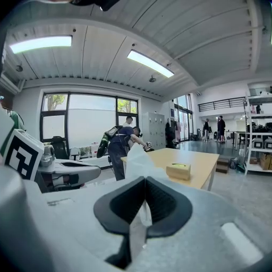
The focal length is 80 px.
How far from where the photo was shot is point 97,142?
2541 millimetres

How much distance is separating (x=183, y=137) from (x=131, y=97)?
3.737 meters

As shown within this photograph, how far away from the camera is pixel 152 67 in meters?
1.350

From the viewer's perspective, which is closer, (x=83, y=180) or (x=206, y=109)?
(x=83, y=180)

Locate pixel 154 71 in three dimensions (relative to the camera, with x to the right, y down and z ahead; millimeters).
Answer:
(443, -1750, 1766)

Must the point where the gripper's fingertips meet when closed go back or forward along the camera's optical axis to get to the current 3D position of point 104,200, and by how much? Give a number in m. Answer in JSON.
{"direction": "back", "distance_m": 0.038}

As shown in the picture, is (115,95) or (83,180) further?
(115,95)

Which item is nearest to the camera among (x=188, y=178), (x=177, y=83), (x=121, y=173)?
(x=188, y=178)

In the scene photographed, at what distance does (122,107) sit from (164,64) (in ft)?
6.347

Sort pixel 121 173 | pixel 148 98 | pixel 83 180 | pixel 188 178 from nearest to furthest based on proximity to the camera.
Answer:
pixel 83 180
pixel 188 178
pixel 121 173
pixel 148 98

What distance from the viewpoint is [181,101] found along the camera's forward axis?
4.435 m

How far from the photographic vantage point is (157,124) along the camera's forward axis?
2847 millimetres

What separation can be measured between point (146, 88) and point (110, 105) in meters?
1.454

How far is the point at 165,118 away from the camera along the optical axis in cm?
365.4

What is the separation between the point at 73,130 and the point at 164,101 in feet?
12.032

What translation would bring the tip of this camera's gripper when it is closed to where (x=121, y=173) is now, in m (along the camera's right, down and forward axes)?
(-0.266, 0.606, 1.245)

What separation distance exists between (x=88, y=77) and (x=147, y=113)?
7.107 feet

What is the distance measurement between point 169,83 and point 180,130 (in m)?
2.363

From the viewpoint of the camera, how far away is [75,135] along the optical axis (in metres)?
2.253

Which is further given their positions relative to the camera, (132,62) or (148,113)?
(148,113)

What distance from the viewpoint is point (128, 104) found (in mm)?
3010

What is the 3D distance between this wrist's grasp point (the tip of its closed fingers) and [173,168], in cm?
47.2

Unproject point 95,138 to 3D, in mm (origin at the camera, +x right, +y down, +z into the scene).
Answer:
(-1329, 94, 2528)

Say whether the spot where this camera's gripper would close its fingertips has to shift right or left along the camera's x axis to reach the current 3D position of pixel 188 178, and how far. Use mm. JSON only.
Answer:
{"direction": "right", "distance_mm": 326}

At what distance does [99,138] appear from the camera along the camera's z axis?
2.591 metres

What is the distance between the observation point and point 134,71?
72.75 inches

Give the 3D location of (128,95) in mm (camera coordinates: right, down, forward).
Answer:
(-280, -1453, 2716)
